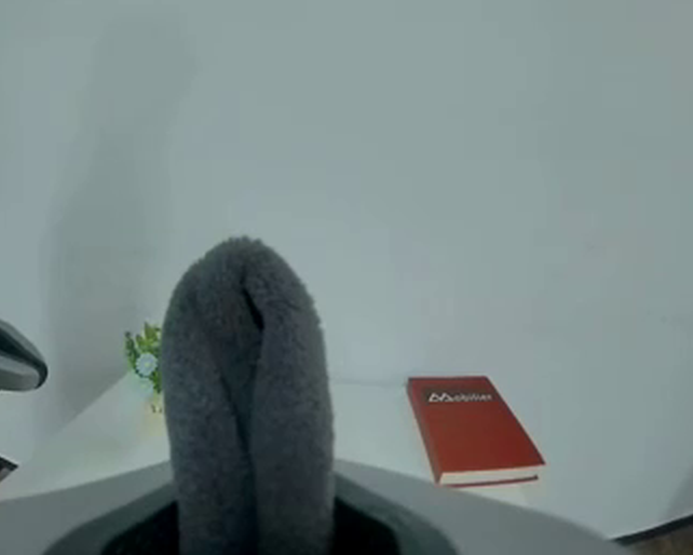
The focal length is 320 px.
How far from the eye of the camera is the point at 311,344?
0.230 ft

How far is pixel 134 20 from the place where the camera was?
48.9cm

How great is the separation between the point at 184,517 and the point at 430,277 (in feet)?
2.035

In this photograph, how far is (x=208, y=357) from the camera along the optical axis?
65 millimetres

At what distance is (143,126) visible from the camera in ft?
1.809

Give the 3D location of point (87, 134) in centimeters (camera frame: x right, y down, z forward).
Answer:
(-55.2, -33.3, 54.3)

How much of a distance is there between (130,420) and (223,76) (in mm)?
692

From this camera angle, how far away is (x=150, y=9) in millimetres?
487

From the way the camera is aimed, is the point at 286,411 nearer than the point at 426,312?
Yes

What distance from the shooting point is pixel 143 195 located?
585mm

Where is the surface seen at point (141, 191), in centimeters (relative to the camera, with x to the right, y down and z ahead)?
(-42.1, -19.0, 58.3)

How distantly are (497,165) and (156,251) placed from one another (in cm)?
70.0

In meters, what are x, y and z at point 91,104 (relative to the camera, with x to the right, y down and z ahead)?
(-0.533, -0.398, 0.527)

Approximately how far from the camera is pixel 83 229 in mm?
590

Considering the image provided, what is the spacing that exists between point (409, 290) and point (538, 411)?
44.4 cm

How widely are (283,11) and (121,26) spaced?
0.355 m

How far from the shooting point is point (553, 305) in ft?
2.152

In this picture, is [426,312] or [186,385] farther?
[426,312]

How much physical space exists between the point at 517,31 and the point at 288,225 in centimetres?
57.7

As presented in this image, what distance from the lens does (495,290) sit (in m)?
0.648

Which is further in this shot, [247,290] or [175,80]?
[175,80]
